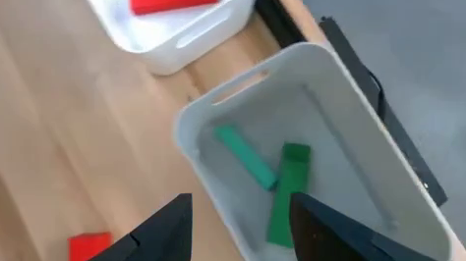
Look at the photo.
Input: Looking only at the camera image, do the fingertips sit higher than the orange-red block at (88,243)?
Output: Yes.
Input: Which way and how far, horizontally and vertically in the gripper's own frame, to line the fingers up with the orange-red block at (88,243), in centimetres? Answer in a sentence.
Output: The alignment correction needed for the orange-red block at (88,243) in the gripper's frame is 12.6 cm to the left and 12.6 cm down.
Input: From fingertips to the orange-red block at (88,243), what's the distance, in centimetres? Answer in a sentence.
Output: The straight-line distance between the gripper tips and the orange-red block at (88,243) is 23.0 cm.
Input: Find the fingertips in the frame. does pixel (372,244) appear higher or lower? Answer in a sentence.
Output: In the frame, pixel (372,244) appears lower than the fingertips.
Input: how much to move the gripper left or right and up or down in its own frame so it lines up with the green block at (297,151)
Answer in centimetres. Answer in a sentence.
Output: To center the green block at (297,151) on the tool axis, the gripper moves 6.7 cm to the right and 5.1 cm down.
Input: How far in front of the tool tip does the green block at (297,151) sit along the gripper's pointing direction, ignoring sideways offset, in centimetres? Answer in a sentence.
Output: Moving straight along its axis, the tool tip reaches the level of the green block at (297,151) after 18.6 cm.
